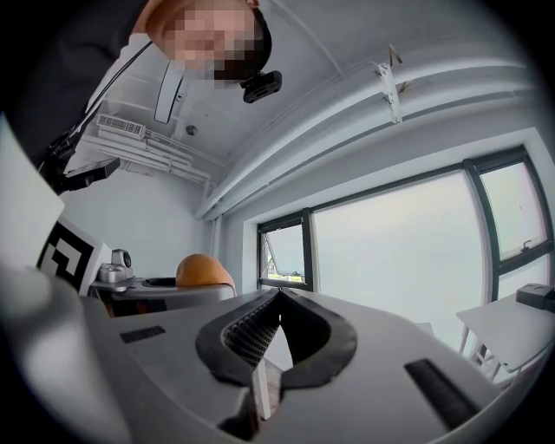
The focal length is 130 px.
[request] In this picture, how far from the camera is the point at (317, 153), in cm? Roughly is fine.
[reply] That's 91 cm.
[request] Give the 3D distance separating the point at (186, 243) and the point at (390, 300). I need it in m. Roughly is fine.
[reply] 3.00 m or so.
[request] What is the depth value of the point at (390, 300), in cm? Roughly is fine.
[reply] About 80 cm.
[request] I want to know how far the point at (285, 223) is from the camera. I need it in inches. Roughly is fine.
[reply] Approximately 67 in.
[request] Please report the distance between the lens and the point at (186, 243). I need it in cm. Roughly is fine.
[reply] It's 216 cm away.
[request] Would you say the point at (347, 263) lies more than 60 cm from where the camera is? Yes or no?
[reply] yes
